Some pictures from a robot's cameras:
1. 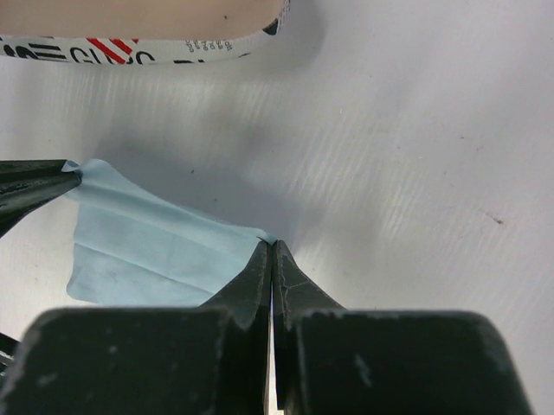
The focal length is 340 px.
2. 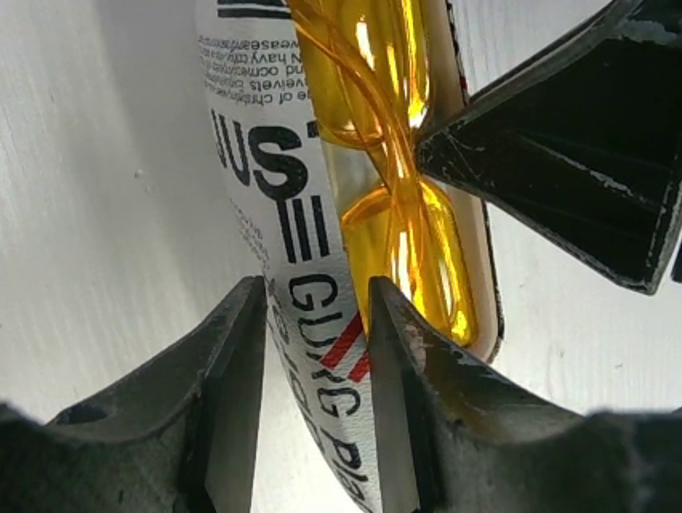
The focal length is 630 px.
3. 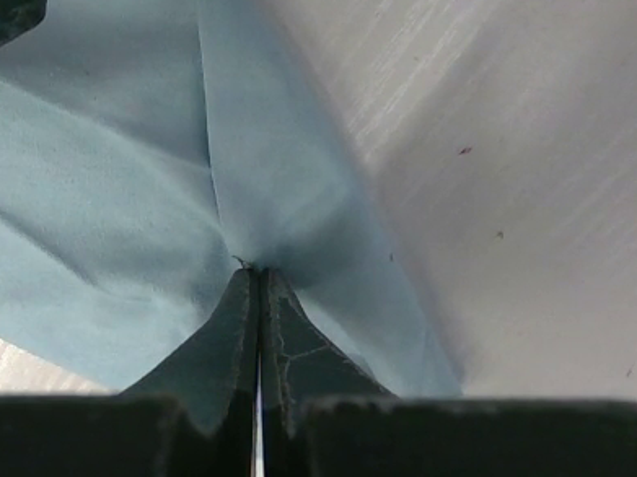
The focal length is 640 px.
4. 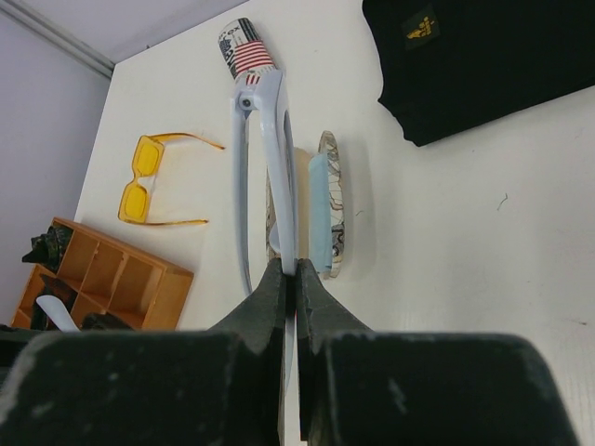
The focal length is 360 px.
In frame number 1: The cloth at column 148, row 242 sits 20.4 cm from the camera.
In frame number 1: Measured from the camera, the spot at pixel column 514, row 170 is 15.5 cm away.
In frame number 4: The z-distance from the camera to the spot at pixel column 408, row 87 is 37.8 cm.
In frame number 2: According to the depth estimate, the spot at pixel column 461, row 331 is 20.7 cm from the camera.
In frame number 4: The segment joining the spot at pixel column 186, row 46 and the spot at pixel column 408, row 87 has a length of 47.2 cm.
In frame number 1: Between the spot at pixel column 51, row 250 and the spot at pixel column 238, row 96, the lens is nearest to the spot at pixel column 238, row 96.
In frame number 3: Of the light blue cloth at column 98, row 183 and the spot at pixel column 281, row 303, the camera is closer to the spot at pixel column 281, row 303.
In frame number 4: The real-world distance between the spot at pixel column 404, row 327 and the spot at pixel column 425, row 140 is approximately 18.0 cm.
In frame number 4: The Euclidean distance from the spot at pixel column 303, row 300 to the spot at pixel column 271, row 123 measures 4.8 cm.
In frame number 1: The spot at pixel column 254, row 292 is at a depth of 8.8 cm.
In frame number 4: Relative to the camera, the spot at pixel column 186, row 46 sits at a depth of 66.9 cm.
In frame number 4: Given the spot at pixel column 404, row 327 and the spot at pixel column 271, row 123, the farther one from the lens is the spot at pixel column 404, row 327.
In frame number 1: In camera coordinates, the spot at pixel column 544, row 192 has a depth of 15.5 cm.
